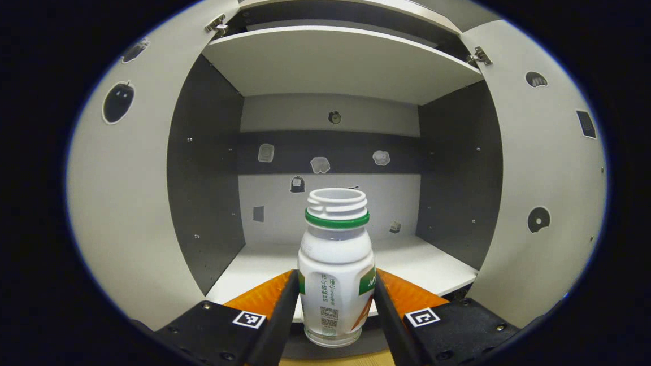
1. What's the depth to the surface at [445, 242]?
344 millimeters
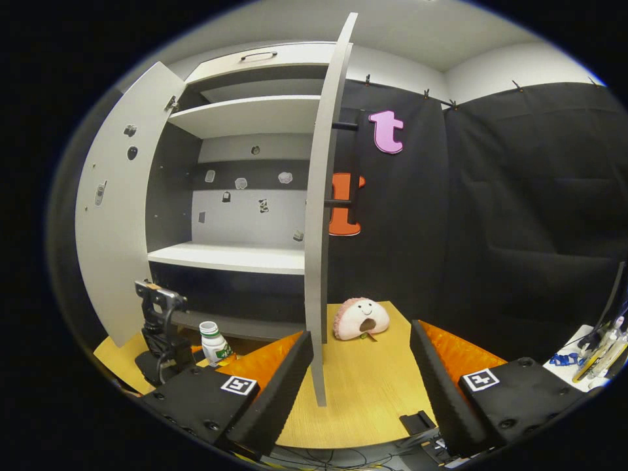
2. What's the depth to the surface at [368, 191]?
996 millimeters
